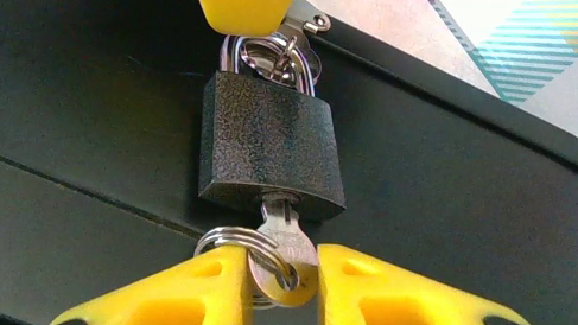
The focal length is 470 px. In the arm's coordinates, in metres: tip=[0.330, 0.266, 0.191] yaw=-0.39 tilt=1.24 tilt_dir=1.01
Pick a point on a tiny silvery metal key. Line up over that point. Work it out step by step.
Tiny silvery metal key: pixel (281, 260)
Going straight down, the gripper lands at: (283, 271)
Offset right in the picture ≈ -0.002 m
Offset up in the picture ≈ 0.000 m
Picture right, in the arm's axes = (cos(yaw), sin(yaw)) = (cos(-0.39), sin(-0.39)) = (0.925, -0.380)
Picture up, in the arm's axes = (-sin(yaw), cos(yaw)) = (0.380, 0.925)
Move = offset right × picture right + offset up × picture up = -0.002 × (0.925, -0.380) + 0.000 × (0.380, 0.925) = (-0.002, 0.001) m
Target = tip + move = (0.330, 0.266) + (-0.002, 0.001) = (0.328, 0.267) m
Distance to move = √((-0.002)² + 0.001²) = 0.002 m
Lined up before the move (within 0.02 m)? 0.002 < 0.02, so yes
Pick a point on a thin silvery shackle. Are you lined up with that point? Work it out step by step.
Thin silvery shackle: pixel (309, 81)
Going straight down, the gripper lands at: (283, 271)
Offset right in the picture ≈ 0.005 m
Offset up in the picture ≈ 0.050 m
Picture right, in the arm's axes = (cos(yaw), sin(yaw)) = (cos(-0.39), sin(-0.39)) = (0.925, -0.380)
Picture up, in the arm's axes = (-sin(yaw), cos(yaw)) = (0.380, 0.925)
Move = offset right × picture right + offset up × picture up = 0.005 × (0.925, -0.380) + 0.050 × (0.380, 0.925) = (0.024, 0.044) m
Target = tip + move = (0.330, 0.266) + (0.024, 0.044) = (0.354, 0.310) m
Distance to move = √(0.024² + 0.044²) = 0.050 m
Lined up (within 0.02 m)? 0.050 ≥ 0.02, so no
